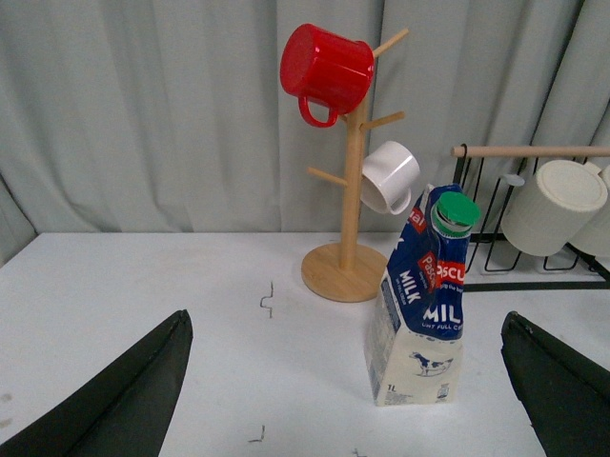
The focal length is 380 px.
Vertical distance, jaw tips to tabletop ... 264 mm
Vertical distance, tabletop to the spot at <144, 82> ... 248 mm
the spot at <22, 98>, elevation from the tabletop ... 230 mm
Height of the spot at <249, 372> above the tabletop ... 0 mm
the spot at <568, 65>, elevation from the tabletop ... 268 mm
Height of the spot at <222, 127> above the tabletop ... 190 mm
